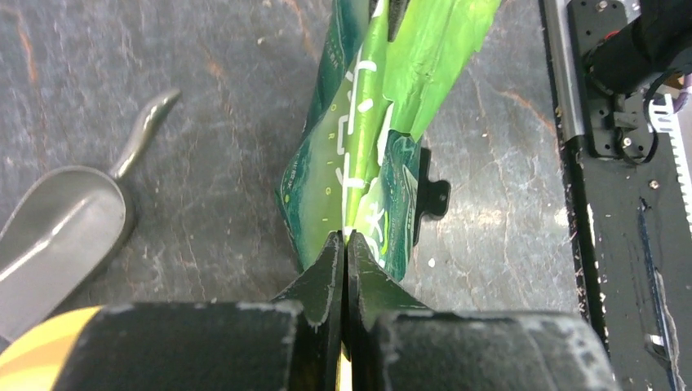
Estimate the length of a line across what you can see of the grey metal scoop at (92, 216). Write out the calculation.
True size ≈ 8.0 cm
Opposite edges: (51, 172), (120, 246)
Size in pixels = sqrt((120 - 51)^2 + (246 - 172)^2) = 101 px
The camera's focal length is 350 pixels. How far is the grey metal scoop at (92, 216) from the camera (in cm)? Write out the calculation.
Depth = focal length * true size / size in pixels = 350 * 8.0 / 101 = 27.7 cm
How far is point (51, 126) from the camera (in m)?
0.33
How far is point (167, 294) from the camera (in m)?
0.31
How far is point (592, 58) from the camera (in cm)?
39.2
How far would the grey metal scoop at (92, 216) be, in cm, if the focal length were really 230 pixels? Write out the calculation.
Depth = focal length * true size / size in pixels = 230 * 8.0 / 101 = 18.2 cm
